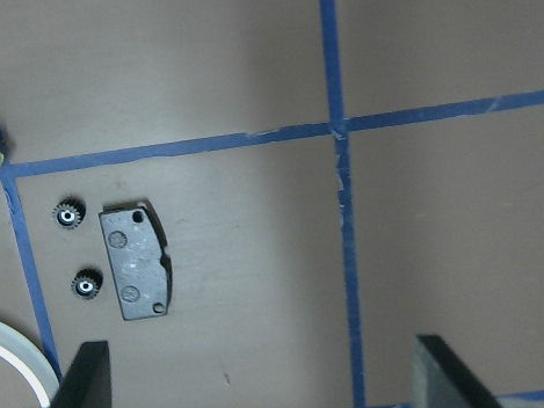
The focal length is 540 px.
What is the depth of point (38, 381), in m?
0.414
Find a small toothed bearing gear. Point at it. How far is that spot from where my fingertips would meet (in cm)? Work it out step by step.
Where the fingertips would meet: pixel (257, 353), depth: about 16.0 cm
Small toothed bearing gear: pixel (69, 213), depth: about 39.0 cm
Forward = object depth - fingertip depth = 39.0 - 16.0 = 23.0 cm
Right of the fingertips: about -11.9 cm
Down from the fingertips: about -1.9 cm
Distance = sqrt(forward^2 + right^2 + down^2) = sqrt(23.0^2 + (-11.9)^2 + (-1.9)^2) = 26.0 cm
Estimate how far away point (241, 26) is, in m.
0.354
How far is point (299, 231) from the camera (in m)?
0.392
